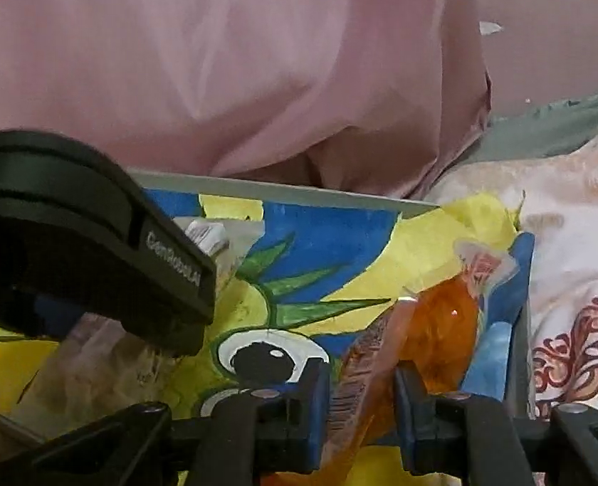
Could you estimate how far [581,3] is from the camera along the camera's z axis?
21.93 inches

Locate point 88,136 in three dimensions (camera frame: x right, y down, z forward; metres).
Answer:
(-0.235, -0.117, 0.550)

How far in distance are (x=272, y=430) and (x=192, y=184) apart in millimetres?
331

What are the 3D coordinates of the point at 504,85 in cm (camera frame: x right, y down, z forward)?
(25.1, -19.7, 60.5)

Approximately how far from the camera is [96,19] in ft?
1.625

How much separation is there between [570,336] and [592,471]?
0.175 meters

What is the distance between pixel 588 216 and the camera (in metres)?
0.280

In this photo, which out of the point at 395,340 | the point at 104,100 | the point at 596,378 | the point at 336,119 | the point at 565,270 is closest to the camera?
the point at 395,340

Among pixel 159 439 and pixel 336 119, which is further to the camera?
pixel 336 119

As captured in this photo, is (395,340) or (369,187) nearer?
(395,340)

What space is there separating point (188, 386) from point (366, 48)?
338mm

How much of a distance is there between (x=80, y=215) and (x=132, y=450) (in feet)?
0.151

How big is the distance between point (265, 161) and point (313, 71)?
0.360 feet

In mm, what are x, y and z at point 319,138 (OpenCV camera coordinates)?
(19, -101, 509)

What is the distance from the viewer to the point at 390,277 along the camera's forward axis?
316 mm

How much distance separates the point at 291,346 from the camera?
0.256m

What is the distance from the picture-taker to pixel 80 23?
1.632ft

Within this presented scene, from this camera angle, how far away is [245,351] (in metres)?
0.254

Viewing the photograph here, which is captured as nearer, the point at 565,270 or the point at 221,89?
the point at 565,270

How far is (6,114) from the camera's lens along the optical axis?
1.781ft

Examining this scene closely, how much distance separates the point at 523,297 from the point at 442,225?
0.353 feet

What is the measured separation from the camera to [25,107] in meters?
0.539

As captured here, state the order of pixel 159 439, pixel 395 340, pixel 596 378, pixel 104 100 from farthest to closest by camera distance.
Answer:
pixel 104 100, pixel 596 378, pixel 395 340, pixel 159 439
